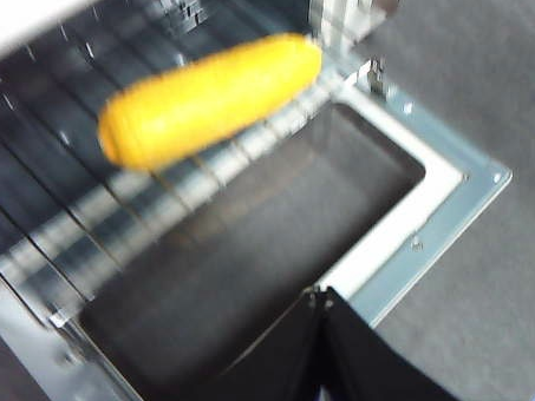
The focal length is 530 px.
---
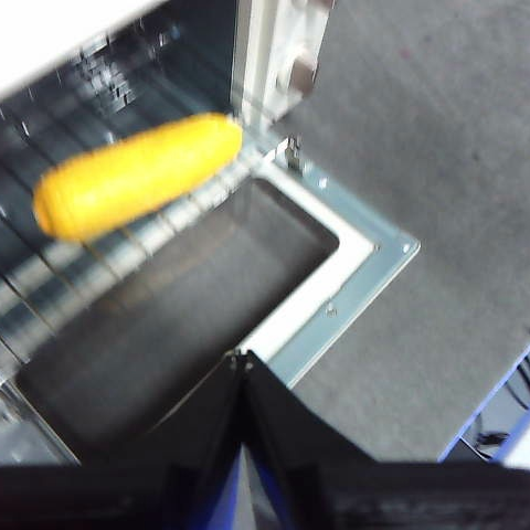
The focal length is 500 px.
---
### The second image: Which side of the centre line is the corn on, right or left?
left

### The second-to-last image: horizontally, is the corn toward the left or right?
left

